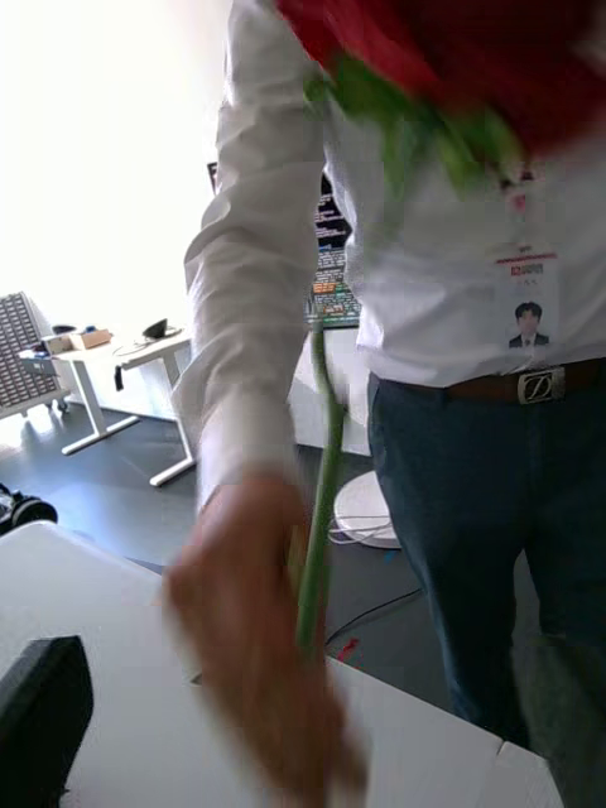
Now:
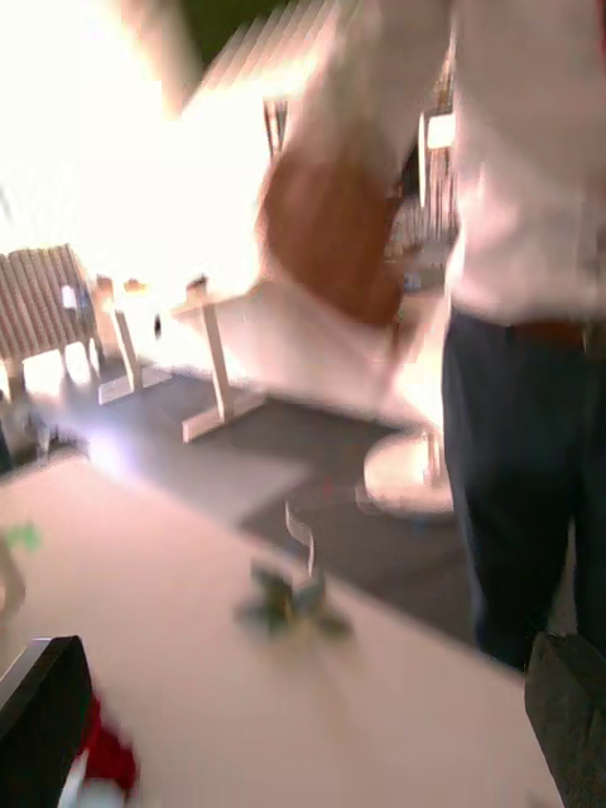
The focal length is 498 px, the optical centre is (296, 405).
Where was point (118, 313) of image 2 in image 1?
[77, 361]
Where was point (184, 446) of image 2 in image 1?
[152, 492]
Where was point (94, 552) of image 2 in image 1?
[54, 623]
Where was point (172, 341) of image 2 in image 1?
[134, 389]
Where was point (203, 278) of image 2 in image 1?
[163, 322]
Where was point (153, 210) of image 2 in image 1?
[108, 258]
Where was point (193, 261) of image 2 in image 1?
[151, 306]
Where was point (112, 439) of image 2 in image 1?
[78, 490]
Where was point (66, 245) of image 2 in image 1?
[20, 293]
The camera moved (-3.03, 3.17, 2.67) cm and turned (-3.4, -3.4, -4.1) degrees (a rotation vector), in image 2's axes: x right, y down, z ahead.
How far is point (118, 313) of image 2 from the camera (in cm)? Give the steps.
Same point in image 1: (77, 361)
Lens distortion: small
Without the rotation = (77, 361) rotated by (3.4, 3.4, 4.1) degrees = (114, 318)
Parallax in y = 318 - 313 = 5 px, too small to triangulate
Estimated depth: about 351.9 cm
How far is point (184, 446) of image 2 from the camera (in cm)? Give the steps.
Same point in image 1: (152, 492)
Lens distortion: small
Without the rotation = (152, 492) rotated by (3.4, 3.4, 4.1) degrees = (180, 452)
Parallax in y = 452 - 446 = 6 px, too small to triangulate
Estimated depth: about 266.8 cm
